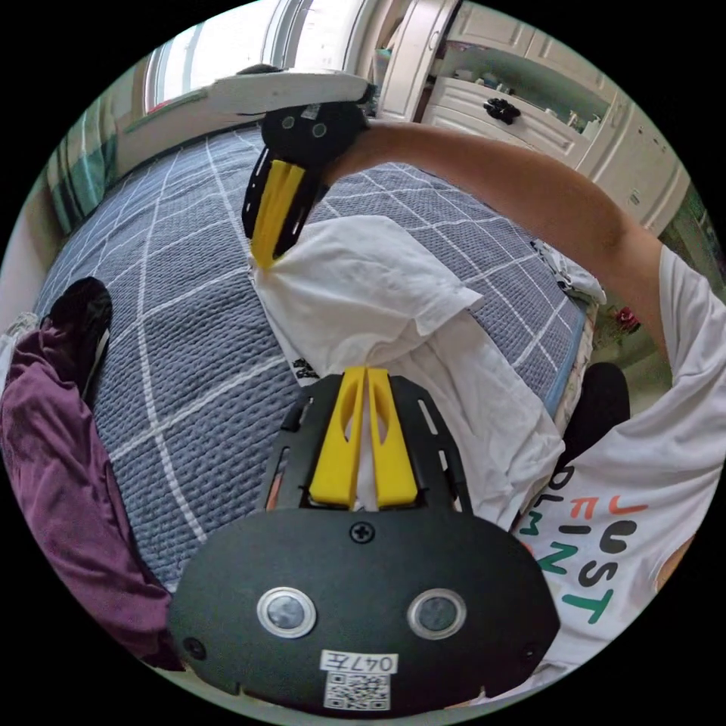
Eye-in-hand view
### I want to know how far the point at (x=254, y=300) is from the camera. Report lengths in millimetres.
Roughly 237 mm.

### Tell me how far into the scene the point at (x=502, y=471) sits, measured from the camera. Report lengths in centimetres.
The camera is 18.8 cm from the point at (x=502, y=471).

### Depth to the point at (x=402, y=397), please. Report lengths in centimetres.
Around 9.9 cm.

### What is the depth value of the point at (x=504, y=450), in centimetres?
Estimated at 20.2 cm.

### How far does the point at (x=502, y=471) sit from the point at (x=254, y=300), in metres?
0.353 m or so.

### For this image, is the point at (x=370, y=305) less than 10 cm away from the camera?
No

